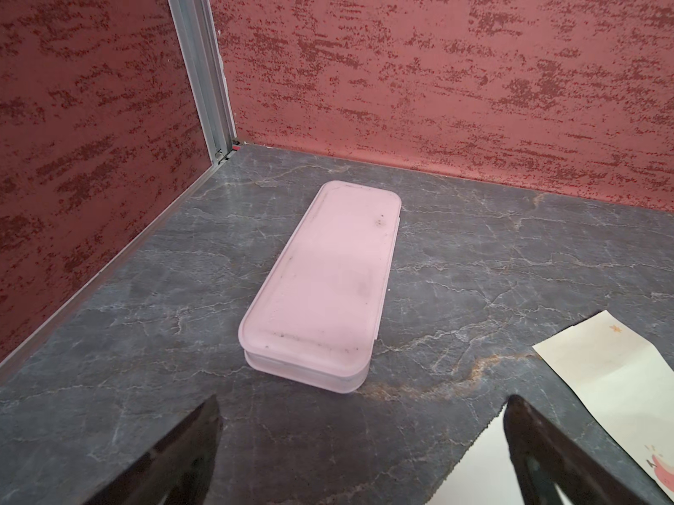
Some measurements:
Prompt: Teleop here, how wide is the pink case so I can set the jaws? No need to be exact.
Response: 89 millimetres

